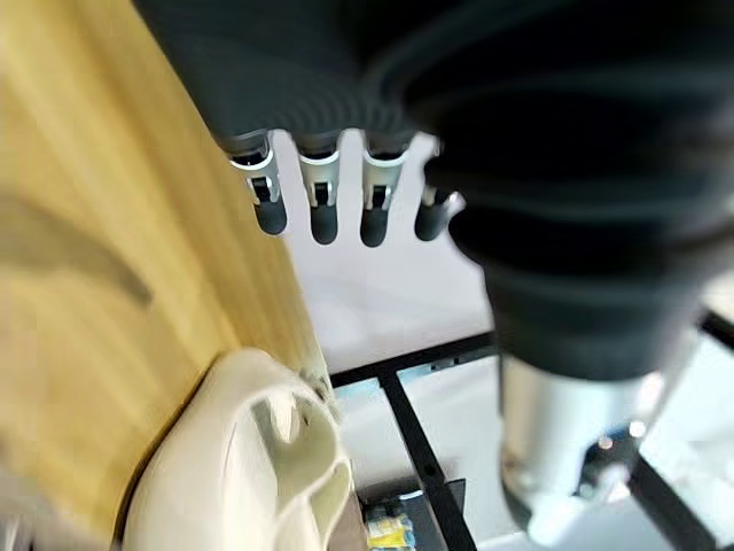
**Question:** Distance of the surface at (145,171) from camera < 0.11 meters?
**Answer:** no

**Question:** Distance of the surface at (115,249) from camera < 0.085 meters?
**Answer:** no

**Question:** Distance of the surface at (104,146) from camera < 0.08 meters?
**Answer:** no

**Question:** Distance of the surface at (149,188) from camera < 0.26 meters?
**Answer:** yes

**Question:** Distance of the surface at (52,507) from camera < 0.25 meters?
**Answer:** yes

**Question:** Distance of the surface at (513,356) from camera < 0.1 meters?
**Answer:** yes

